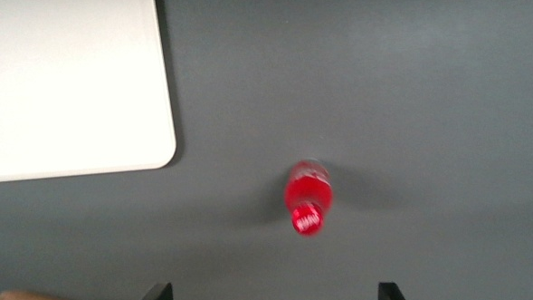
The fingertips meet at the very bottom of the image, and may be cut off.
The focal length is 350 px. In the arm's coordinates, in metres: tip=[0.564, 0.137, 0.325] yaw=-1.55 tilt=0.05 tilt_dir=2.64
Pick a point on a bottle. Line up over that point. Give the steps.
Bottle: pixel (308, 196)
Where the gripper would land: (290, 187)
Error right in the image ≈ 0.018 m
Error up in the image ≈ -0.001 m
Image right, in the arm's axes = (cos(yaw), sin(yaw)) = (cos(-1.55), sin(-1.55)) = (0.021, -1.000)
Image up, in the arm's axes = (-sin(yaw), cos(yaw)) = (1.000, 0.021)
Move = error right × image right + error up × image up = 0.018 × (0.021, -1.000) + (-0.001) × (1.000, 0.021) = (-0.001, -0.018) m
Goal = tip + move = (0.564, 0.137) + (-0.001, -0.018) = (0.563, 0.119) m
Length of the move = √((-0.001)² + (-0.018)²) = 0.018 m
Lined up already (within 0.02 m)? 0.018 < 0.02, so yes
